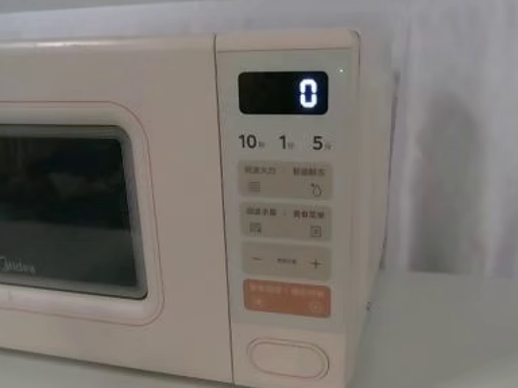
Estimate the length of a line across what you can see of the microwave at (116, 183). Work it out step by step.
Real size: about 23.7 cm
Edge pixels: (116, 38), (116, 364)
Size in pixels = 364 - 38 = 326 px
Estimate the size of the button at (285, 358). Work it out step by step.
Real size: about 5.5 cm
Edge pixels: (249, 354), (328, 363)
Size in pixels = sqrt((328 - 249)^2 + (363 - 354)^2) = 80 px
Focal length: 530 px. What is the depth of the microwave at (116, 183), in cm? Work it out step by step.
Distance = focal length * real size / size in pixels = 530 * 23.7 / 326 = 38.5 cm
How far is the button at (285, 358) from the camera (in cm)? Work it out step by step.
Distance = focal length * real size / size in pixels = 530 * 5.5 / 80 = 36.4 cm
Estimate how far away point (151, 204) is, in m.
0.355
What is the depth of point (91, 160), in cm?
35.9
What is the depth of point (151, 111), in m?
0.330
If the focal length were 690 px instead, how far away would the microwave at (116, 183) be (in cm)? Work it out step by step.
Distance = focal length * real size / size in pixels = 690 * 23.7 / 326 = 50.2 cm
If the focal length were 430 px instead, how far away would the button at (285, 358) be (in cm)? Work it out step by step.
Distance = focal length * real size / size in pixels = 430 * 5.5 / 80 = 29.6 cm
